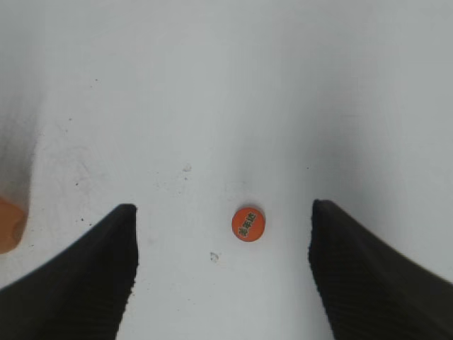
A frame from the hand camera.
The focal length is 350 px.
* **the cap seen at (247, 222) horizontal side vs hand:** Right
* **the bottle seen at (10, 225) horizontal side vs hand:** Left
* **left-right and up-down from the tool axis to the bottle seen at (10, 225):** Left by 7.6 inches, down by 4.6 inches
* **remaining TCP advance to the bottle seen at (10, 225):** 6.8 inches
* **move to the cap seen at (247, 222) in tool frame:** Right by 0.9 inches, down by 4.0 inches, forward by 5.8 inches
